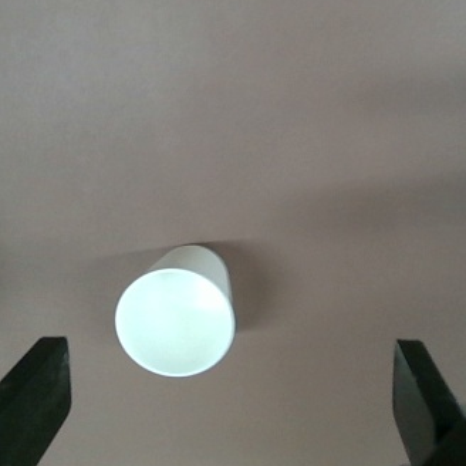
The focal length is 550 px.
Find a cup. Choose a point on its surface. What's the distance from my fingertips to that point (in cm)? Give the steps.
Where the fingertips would meet: pixel (231, 369), depth ≈ 16.4 cm
Cup: pixel (174, 314), depth ≈ 36.3 cm
Forward = object depth − fingertip depth = 36.3 − 16.4 = 19.9 cm
Right of the fingertips ≈ -5.0 cm
Down from the fingertips ≈ 3.9 cm
Straight-line distance = √(forward² + right² + down²) = √(19.9² + (-5.0)² + 3.9²) = 20.9 cm
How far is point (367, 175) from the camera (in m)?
0.428
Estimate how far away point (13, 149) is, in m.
0.429
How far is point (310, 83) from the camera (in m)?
0.417
